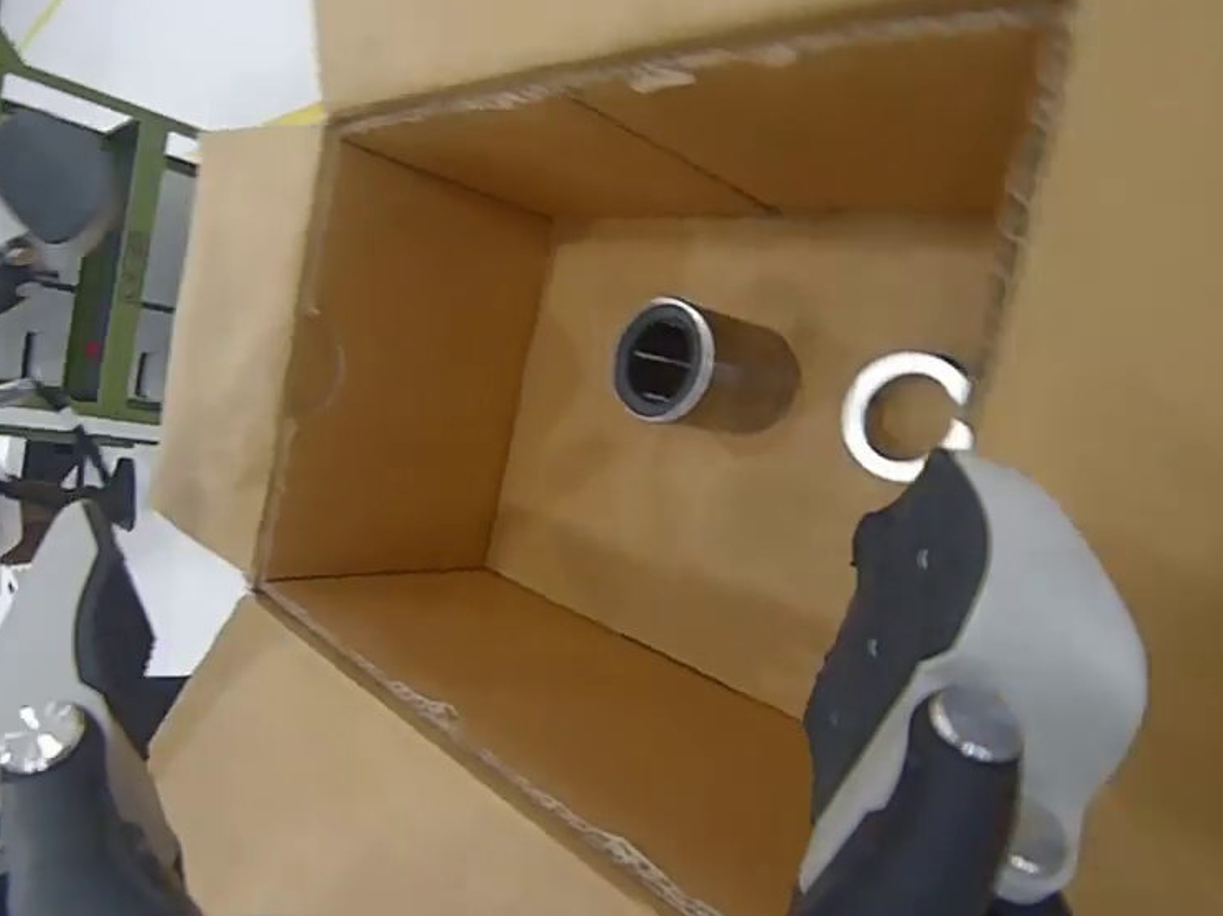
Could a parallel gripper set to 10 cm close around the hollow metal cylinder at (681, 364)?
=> yes
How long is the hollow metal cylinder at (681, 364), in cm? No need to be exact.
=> Somewhere around 8 cm.
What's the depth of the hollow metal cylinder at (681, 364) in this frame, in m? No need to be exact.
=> Around 0.33 m.
